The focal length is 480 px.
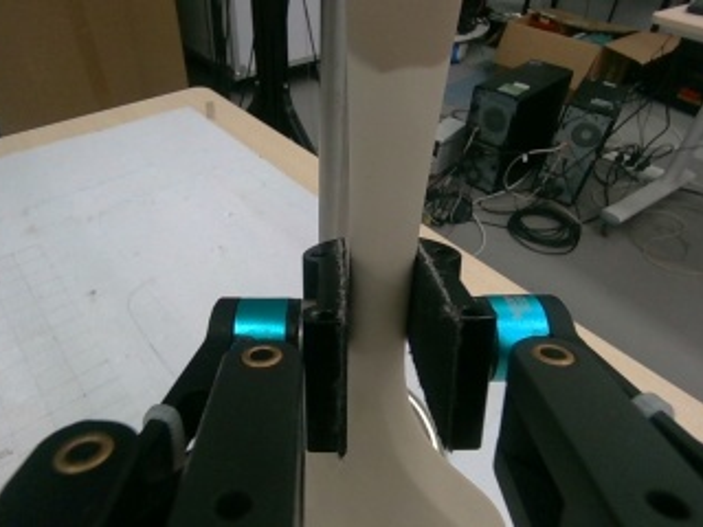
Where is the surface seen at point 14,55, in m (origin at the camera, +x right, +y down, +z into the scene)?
(-1.142, -0.704, 1.546)

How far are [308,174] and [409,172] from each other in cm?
49.3

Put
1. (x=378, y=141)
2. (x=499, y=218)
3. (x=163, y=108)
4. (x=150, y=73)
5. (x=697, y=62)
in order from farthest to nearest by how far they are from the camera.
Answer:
(x=697, y=62) → (x=150, y=73) → (x=499, y=218) → (x=163, y=108) → (x=378, y=141)

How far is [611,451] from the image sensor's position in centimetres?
5.2

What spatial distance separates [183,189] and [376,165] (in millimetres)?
482

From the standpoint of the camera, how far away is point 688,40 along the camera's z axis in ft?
7.493

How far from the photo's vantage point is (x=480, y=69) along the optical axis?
2664mm

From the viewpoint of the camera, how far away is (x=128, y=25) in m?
1.683

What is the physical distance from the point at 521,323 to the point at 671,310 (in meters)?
1.542

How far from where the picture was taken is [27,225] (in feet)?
1.531

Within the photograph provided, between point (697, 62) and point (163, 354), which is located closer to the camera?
point (163, 354)

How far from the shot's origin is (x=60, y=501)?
0.046m

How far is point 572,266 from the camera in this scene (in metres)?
1.480

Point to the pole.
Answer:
[335, 108]

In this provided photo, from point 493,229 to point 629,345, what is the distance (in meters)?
0.530

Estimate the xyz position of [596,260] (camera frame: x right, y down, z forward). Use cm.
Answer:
(75.2, -1.0, 150.7)

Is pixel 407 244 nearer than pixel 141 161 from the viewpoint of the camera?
Yes

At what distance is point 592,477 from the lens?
4.9cm
